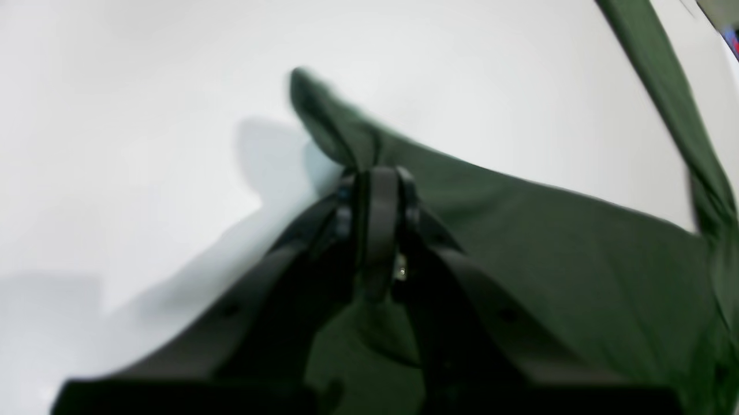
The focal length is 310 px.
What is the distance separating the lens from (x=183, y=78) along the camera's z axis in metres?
0.157

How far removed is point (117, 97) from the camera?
145mm

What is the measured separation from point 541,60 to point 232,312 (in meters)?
0.313

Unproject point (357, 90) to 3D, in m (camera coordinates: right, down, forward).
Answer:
(-0.011, -0.075, 0.197)

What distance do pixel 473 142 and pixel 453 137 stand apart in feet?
0.058

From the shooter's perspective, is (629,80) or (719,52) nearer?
(629,80)

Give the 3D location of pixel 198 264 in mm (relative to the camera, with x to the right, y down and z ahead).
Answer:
(-85, 26, 151)

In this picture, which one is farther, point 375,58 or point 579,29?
point 579,29

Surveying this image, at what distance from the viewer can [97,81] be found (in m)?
0.143

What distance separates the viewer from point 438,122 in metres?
0.219

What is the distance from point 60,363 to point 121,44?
0.475 ft

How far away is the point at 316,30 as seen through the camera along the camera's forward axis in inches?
7.49

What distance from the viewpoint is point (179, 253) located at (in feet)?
0.486

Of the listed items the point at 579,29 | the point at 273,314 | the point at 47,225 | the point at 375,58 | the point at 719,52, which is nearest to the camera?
the point at 273,314

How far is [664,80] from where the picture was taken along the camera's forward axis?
1.153 ft

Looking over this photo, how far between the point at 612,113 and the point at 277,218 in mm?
335

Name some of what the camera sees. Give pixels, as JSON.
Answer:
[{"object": "T-shirt", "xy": [548, 248]}]

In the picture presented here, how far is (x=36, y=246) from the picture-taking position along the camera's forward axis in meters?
0.128
